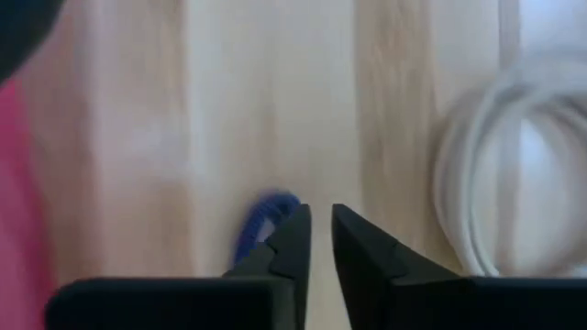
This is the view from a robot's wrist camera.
> How far is pixel [460, 257] from me, looking through this camera in centimeters?
I'd estimate 17.9 cm.
> I need to know which is nearer the camera, pixel [125, 27] or pixel [545, 105].
Pixel [125, 27] sits closer.
> I'm wondering how far the wooden worktop at [274, 101] is from pixel [125, 27]. (Unit: centimeters)
The distance is about 8.1 cm.
> Estimate the distance between the camera and the wooden worktop at [274, 101]. (Unit: centimeters)
Looks like 15.9 cm.
